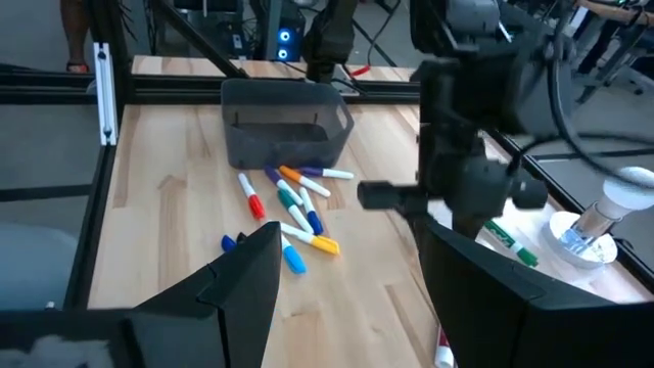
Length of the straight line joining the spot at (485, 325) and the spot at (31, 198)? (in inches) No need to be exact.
68 in.
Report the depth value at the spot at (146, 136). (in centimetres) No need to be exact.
52 cm.
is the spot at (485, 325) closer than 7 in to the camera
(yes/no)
Yes.
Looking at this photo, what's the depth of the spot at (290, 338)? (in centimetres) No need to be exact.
34 cm.
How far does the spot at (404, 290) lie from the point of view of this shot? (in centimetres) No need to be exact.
41 cm.
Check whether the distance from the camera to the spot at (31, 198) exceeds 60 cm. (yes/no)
Yes.
